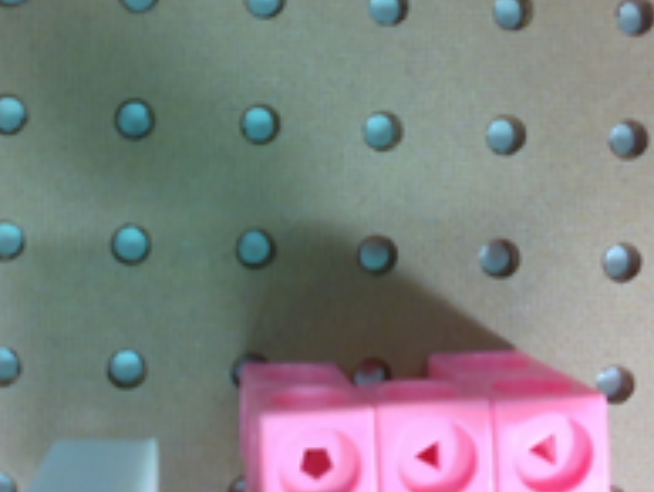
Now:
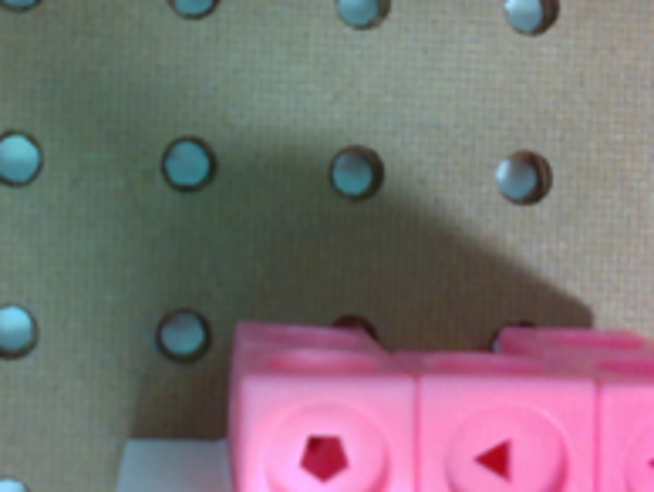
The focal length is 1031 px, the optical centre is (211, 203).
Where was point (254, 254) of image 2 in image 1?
[302, 314]
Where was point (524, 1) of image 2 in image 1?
[500, 129]
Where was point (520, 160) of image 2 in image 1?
[497, 244]
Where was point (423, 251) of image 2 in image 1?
[425, 311]
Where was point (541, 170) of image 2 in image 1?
[512, 252]
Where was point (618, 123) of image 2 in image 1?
[569, 218]
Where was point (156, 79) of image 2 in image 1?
[232, 187]
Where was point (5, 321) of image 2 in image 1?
[122, 361]
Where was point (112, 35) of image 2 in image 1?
[201, 156]
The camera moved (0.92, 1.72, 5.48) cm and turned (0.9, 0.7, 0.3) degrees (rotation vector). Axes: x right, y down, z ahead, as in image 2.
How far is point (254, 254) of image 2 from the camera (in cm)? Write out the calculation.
Match in image 1: (302, 314)
Lens distortion: small
Without the rotation = (302, 314) rotated by (-0.9, -0.7, -0.3) degrees = (290, 330)
Disparity in y = 330 - 254 = 76 px
Pixels from centre = 330 - 203 = 127 px
Depth = (focal length × move down - pixels from centre × move ahead) / disparity = (1031 × 1.72 - 127 × 5.48) / 76 = (1773.32 - 695.96) / 76 = 1077.36 / 76 = 14.2 cm
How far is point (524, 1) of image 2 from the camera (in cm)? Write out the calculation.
Match in image 1: (500, 129)
Lens distortion: small
Without the rotation = (500, 129) rotated by (-0.9, -0.7, -0.3) degrees = (486, 144)
Disparity in y = 144 - 1 = 143 px
Pixels from centre = 144 - 203 = -59 px
Depth = (focal length × move down - pixels from centre × move ahead) / disparity = (1031 × 1.72 - (-59) × 5.48) / 143 = (1773.32 - (-323.32)) / 143 = 2096.64 / 143 = 14.7 cm
